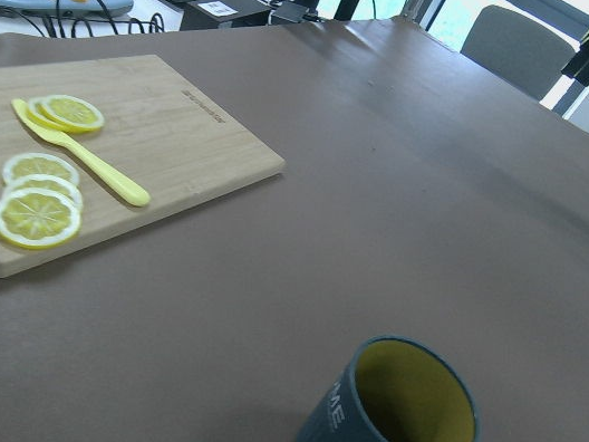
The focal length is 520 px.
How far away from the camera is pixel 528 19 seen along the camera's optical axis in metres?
2.208

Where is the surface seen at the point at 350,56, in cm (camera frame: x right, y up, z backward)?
(11.0, 32.1, -102.5)

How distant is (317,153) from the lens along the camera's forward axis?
2.214 feet

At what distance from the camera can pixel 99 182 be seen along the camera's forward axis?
44.2 cm

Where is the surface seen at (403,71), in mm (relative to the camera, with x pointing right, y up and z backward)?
(222, 305, -1076)

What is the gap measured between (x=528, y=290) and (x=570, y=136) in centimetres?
72.8

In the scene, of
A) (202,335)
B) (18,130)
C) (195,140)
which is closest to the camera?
(202,335)

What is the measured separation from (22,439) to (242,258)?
9.07 inches

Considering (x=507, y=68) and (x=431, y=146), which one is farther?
(x=507, y=68)

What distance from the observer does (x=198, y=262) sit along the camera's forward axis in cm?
44.2

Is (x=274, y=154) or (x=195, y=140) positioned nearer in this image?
(x=195, y=140)

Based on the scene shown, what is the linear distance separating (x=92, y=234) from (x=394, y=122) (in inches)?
22.98

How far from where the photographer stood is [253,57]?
83.0cm

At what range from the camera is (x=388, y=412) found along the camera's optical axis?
350mm

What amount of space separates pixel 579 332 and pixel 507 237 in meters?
0.155

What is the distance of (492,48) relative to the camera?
2279mm

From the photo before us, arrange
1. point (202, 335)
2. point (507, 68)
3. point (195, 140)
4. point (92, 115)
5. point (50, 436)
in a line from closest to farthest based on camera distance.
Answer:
point (50, 436), point (202, 335), point (92, 115), point (195, 140), point (507, 68)

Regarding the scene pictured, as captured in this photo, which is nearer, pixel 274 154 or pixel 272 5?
pixel 274 154

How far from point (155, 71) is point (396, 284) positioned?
0.381m

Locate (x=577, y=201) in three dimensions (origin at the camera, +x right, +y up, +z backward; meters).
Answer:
(0.485, 0.033, -0.905)

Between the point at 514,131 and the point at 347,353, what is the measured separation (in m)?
0.804

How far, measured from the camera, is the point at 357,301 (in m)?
0.486

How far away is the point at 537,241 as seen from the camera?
729 millimetres
